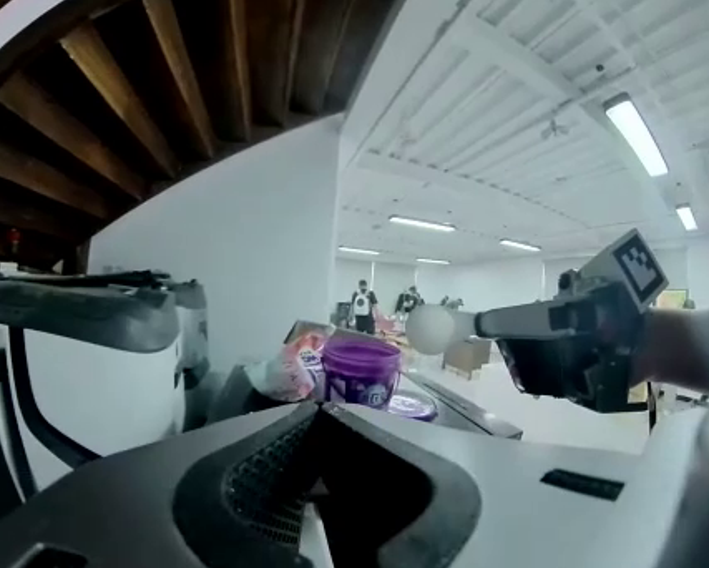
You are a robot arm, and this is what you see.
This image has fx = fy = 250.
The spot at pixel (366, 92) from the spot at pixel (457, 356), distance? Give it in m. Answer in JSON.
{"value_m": 4.676}
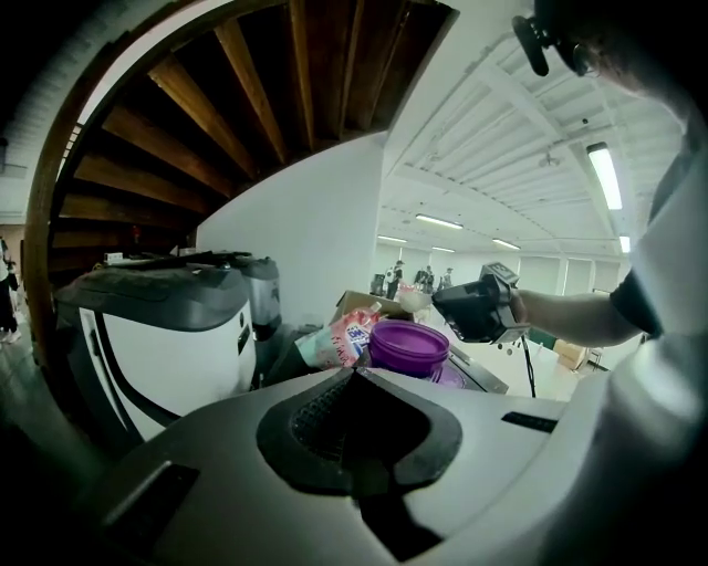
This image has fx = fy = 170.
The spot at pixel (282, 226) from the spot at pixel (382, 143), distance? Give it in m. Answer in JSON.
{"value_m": 1.273}
